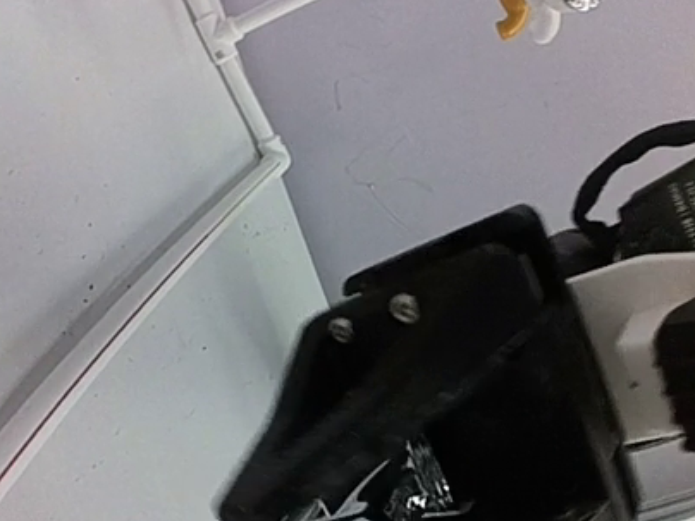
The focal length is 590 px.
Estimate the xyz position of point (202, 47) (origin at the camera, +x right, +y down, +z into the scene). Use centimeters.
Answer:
(-19.1, -28.1, 72.2)

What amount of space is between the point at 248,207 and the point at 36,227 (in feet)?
1.12

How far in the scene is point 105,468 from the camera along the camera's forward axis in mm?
372

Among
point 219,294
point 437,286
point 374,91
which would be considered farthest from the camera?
point 374,91

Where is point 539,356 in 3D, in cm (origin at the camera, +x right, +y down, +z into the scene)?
(4.5, 2.2, 13.1)

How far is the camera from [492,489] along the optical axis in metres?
0.14

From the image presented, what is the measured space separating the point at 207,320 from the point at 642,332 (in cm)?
47.6

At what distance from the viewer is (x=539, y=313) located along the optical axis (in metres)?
0.13

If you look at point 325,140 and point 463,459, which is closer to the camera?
point 463,459

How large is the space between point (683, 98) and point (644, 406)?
28.41 inches

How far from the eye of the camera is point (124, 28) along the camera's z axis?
22.31 inches

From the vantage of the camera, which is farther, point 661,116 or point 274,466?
point 661,116

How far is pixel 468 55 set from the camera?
770 mm

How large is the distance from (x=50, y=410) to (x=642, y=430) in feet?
1.13

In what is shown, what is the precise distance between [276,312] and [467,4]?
49.6 cm

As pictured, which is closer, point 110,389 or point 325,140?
point 110,389

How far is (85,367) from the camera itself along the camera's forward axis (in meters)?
0.38

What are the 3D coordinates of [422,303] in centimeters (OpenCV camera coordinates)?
(1.7, 1.0, 13.3)

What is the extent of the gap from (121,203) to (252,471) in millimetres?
427

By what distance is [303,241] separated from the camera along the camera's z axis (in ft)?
2.75

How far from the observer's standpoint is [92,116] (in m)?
0.48

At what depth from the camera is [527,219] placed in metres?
0.15

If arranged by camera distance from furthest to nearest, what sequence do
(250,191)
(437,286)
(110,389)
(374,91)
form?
(374,91)
(250,191)
(110,389)
(437,286)
